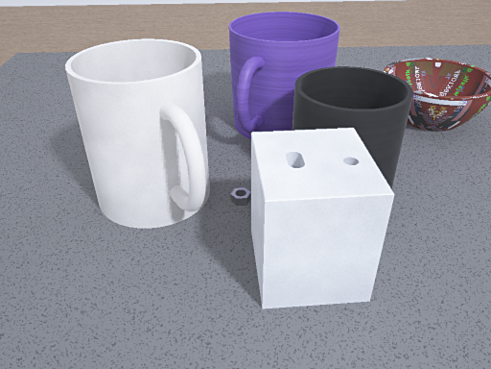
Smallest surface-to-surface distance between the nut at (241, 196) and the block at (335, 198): 0.027 metres
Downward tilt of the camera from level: 35°
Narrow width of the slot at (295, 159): 0.009 metres
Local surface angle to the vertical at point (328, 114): 0°
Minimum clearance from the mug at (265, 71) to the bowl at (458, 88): 0.051 metres
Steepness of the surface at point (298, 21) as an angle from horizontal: 89°
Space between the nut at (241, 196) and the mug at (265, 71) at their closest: 0.056 metres
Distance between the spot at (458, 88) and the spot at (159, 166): 0.323 metres
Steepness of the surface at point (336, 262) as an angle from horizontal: 90°
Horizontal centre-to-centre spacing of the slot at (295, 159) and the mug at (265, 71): 0.189 metres
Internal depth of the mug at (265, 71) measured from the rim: 0.089 metres
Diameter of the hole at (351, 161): 0.008 metres
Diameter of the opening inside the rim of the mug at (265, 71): 0.090 metres
